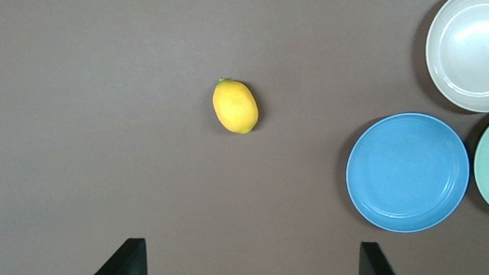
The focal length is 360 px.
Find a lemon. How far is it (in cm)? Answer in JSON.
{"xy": [234, 105], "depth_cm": 54.2}
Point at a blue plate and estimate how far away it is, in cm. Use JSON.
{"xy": [407, 172], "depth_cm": 59.8}
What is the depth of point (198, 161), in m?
0.61
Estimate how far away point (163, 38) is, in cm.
58.9
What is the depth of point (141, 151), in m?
0.61
